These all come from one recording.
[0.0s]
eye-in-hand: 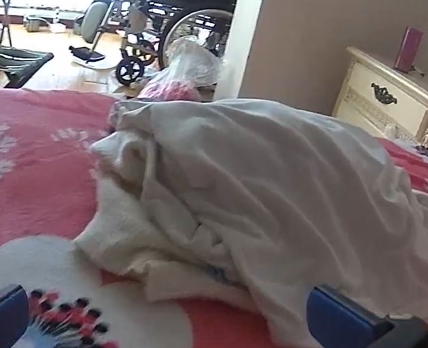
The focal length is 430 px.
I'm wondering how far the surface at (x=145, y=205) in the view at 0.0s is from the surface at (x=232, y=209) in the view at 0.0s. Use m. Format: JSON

{"value_m": 0.08}

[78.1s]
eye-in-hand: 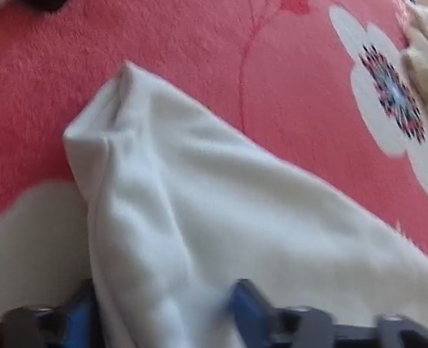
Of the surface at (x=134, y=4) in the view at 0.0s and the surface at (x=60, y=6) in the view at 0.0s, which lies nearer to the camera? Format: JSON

{"value": "surface at (x=134, y=4) in the view at 0.0s"}

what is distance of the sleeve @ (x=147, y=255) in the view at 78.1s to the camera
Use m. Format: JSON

{"value_m": 0.13}

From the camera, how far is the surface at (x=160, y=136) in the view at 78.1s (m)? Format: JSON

{"value_m": 0.17}

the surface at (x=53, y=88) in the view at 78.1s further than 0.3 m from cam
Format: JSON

{"value": false}

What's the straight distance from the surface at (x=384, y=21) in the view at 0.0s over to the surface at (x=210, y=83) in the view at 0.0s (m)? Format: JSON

{"value_m": 0.79}

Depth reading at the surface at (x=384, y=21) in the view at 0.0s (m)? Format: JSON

{"value_m": 1.59}

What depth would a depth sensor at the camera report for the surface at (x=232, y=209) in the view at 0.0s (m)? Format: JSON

{"value_m": 0.40}

